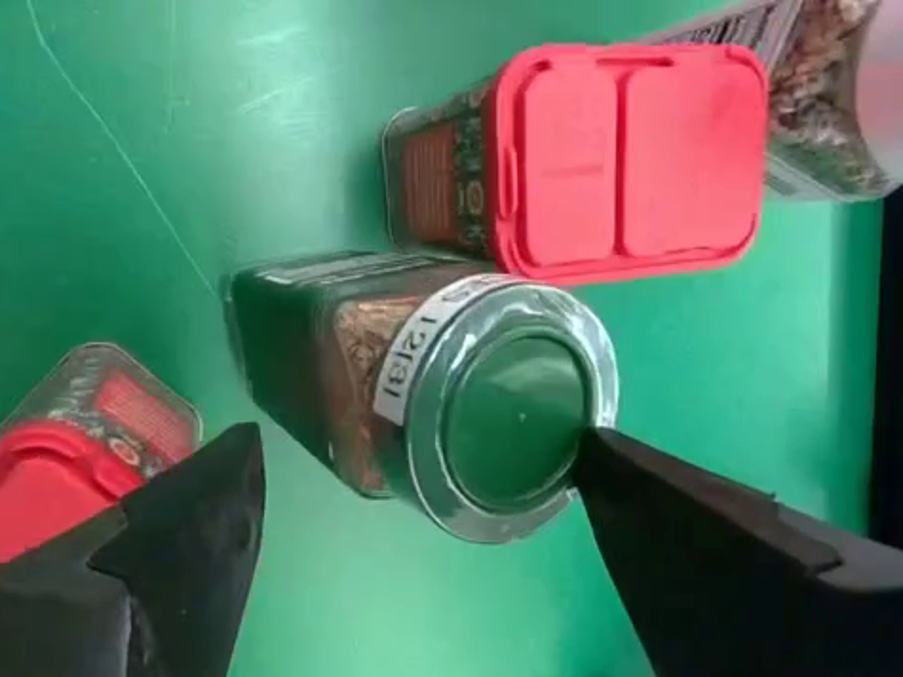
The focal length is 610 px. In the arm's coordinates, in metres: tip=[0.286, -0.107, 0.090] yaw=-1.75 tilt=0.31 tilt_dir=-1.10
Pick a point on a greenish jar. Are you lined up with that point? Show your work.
Greenish jar: pixel (432, 364)
Going straight down, the gripper lands at: (428, 450)
Error right in the picture ≈ -0.006 m
Error up in the picture ≈ 0.019 m
Picture right, in the arm's axes = (cos(yaw), sin(yaw)) = (cos(-1.75), sin(-1.75)) = (-0.178, -0.984)
Picture up, in the arm's axes = (-sin(yaw), cos(yaw)) = (0.984, -0.178)
Move = error right × picture right + error up × picture up = -0.006 × (-0.178, -0.984) + 0.019 × (0.984, -0.178) = (0.020, 0.003) m
Target = tip + move = (0.286, -0.107) + (0.020, 0.003) = (0.306, -0.104) m
Length of the move = √(0.020² + 0.003²) = 0.02022 m
Lined up (within 0.02 m)? 0.02022 ≥ 0.02, so no
